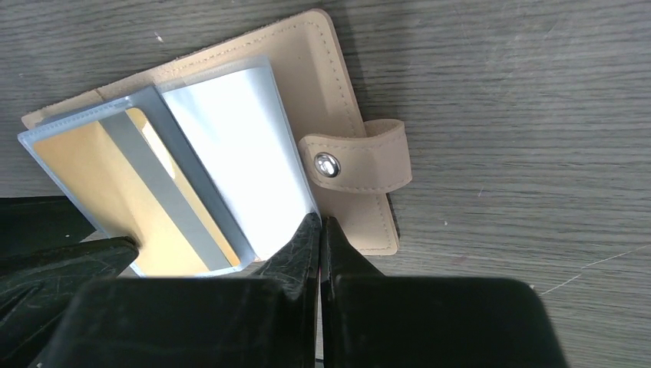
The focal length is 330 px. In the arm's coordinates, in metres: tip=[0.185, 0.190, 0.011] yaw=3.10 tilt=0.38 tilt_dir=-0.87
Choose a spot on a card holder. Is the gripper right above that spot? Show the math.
Card holder: pixel (297, 41)
Where the gripper would land: (323, 216)
Offset right in the image ≈ -0.007 m
Offset up in the image ≈ 0.076 m
Image right, in the arm's axes = (cos(yaw), sin(yaw)) = (cos(3.10), sin(3.10)) = (-0.999, 0.042)
Image up, in the arm's axes = (-sin(yaw), cos(yaw)) = (-0.042, -0.999)
Move = offset right × image right + offset up × image up = -0.007 × (-0.999, 0.042) + 0.076 × (-0.042, -0.999) = (0.004, -0.076) m
Target = tip + move = (0.185, 0.190) + (0.004, -0.076) = (0.189, 0.114) m
Length of the move = √(0.004² + (-0.076)²) = 0.076 m
Lined up (within 0.02 m)? 0.076 ≥ 0.02, so no
